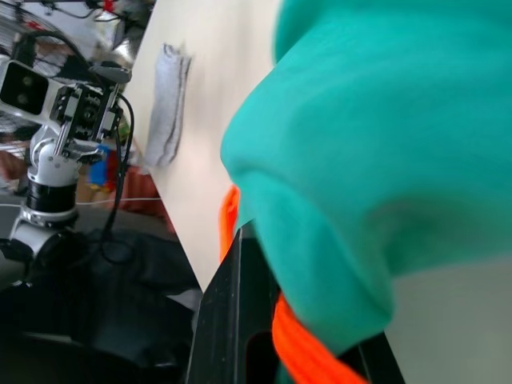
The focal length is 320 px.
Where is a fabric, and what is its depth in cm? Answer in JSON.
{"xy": [173, 66], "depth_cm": 47.9}
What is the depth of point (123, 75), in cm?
33.7
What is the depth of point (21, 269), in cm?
43.7
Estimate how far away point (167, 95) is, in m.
0.479
